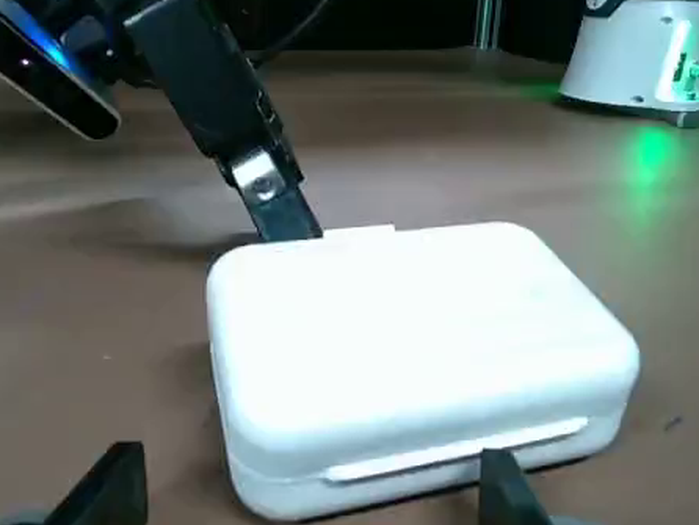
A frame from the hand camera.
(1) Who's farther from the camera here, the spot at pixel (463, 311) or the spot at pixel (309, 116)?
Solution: Seen from the camera, of the spot at pixel (463, 311) and the spot at pixel (309, 116) the further one is the spot at pixel (309, 116).
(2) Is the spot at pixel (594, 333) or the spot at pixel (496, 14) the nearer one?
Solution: Of the spot at pixel (594, 333) and the spot at pixel (496, 14), the camera is closer to the spot at pixel (594, 333).
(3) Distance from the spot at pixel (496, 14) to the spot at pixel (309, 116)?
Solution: Measured point to point, the spot at pixel (309, 116) and the spot at pixel (496, 14) are 82.3 cm apart.
